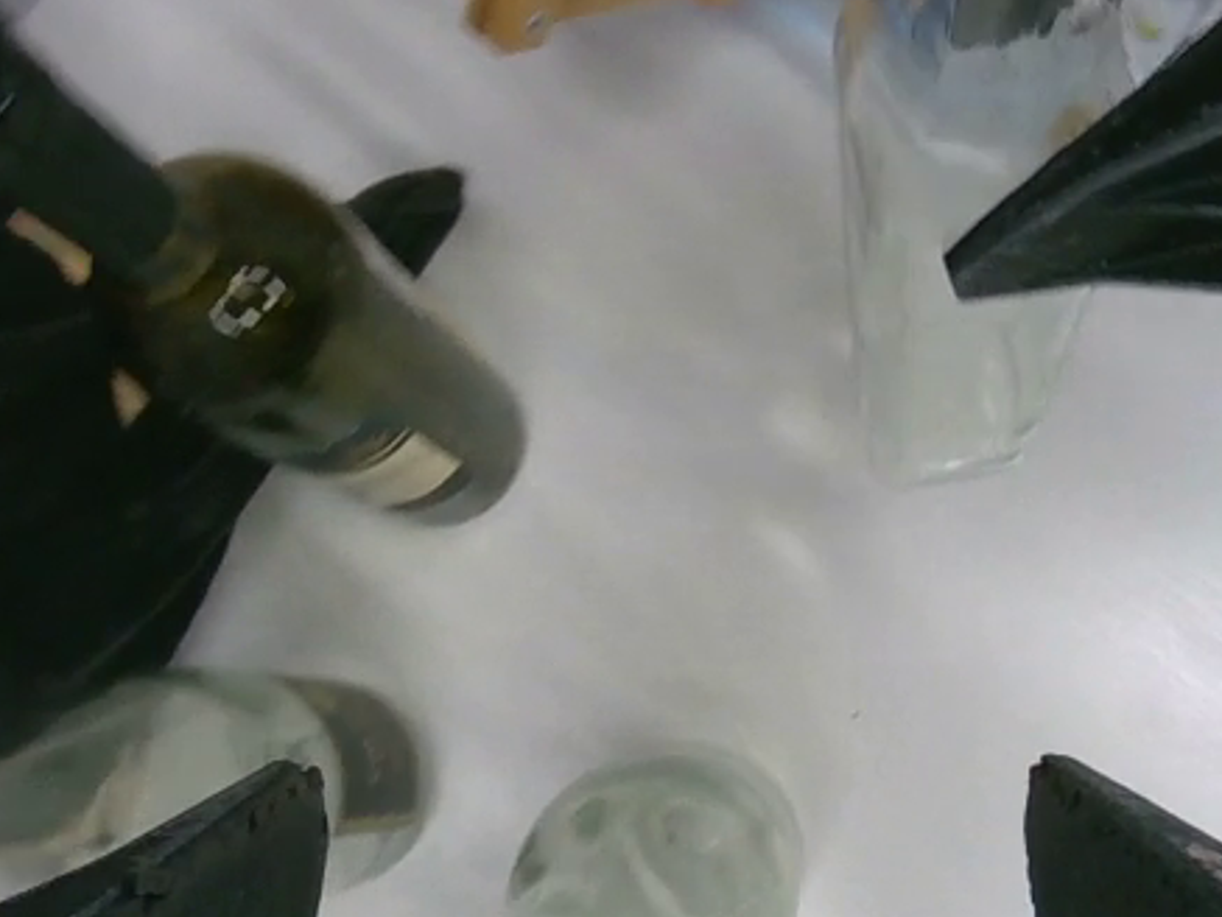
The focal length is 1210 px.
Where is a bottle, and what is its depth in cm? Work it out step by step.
Location: (292, 342)
Opposite edges: (140, 357), (262, 163)
Span in pixels = √((262 - 140)² + (357 - 163)²) = 229 px
Real span ≈ 5.9 cm
Depth = focal length × real span / span in pixels = 1210 × 5.9 / 229 = 31.2 cm
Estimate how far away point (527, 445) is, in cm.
50.1
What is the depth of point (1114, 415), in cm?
47.4
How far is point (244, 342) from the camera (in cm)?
30.9
